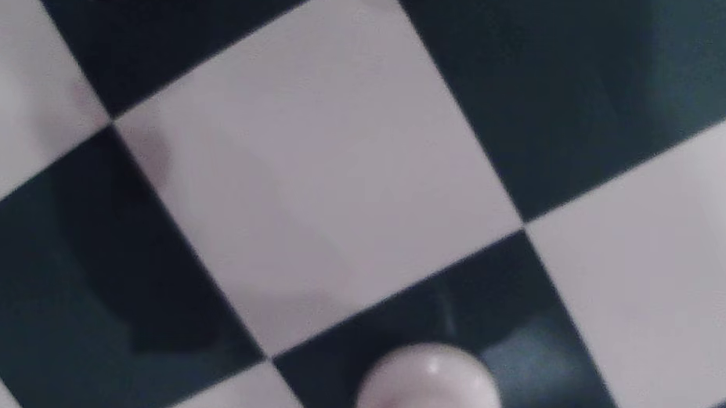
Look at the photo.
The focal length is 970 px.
The actual distance between point 455,305 and point 56,92 is close to 6 cm.
A string stretched from point 65,314 to point 308,270 would measure 3 cm.
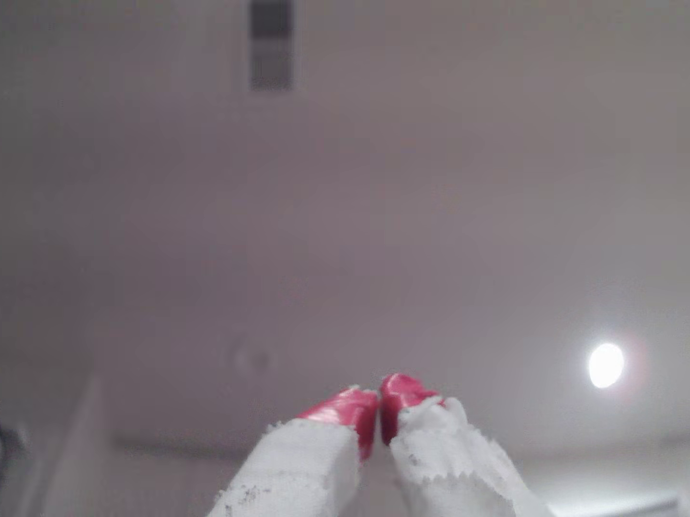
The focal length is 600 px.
The actual distance between point 45,269 and point 520,209 is close to 67 cm.
A string stretched from point 640,60 to point 416,115 would measure 32 cm.
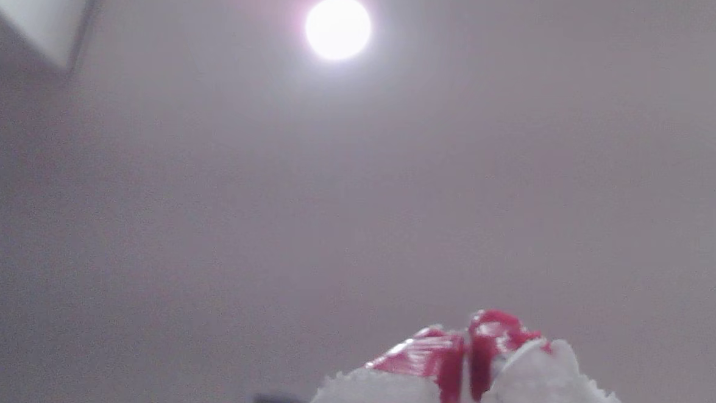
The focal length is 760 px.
The actual distance between point 498,243 and point 481,280 is close to 4 cm.
A string stretched from point 621,89 to point 430,74 would measure 21 cm.
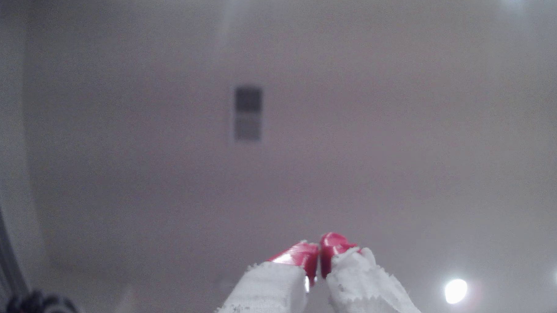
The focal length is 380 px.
The actual distance between point 321,89 and point 335,134 is close to 9 cm.
A string stretched from point 195,257 to point 492,25 would measure 82 cm.
